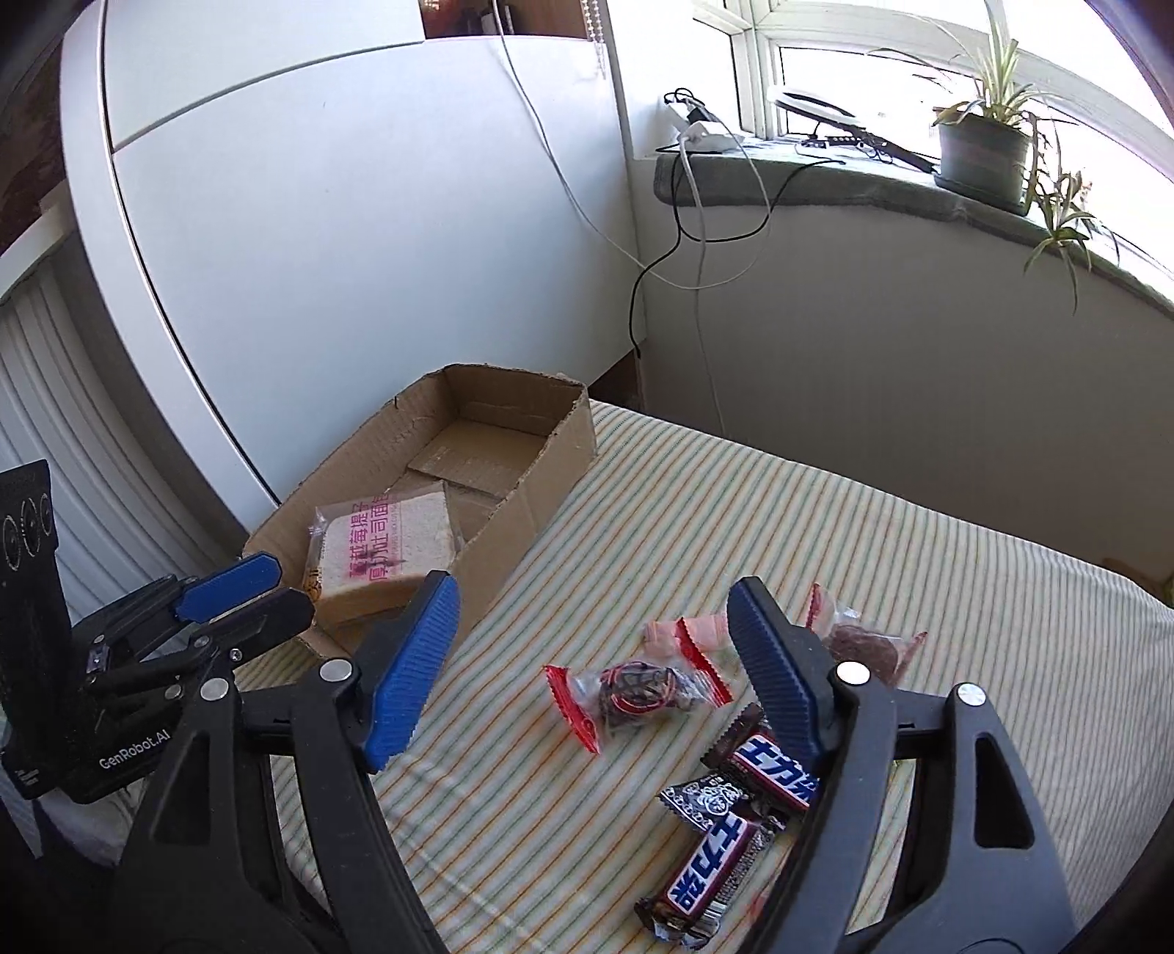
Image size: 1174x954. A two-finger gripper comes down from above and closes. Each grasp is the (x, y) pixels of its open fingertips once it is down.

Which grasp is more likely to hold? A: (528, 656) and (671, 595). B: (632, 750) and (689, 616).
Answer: B

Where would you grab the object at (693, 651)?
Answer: [[557, 721], [707, 648]]

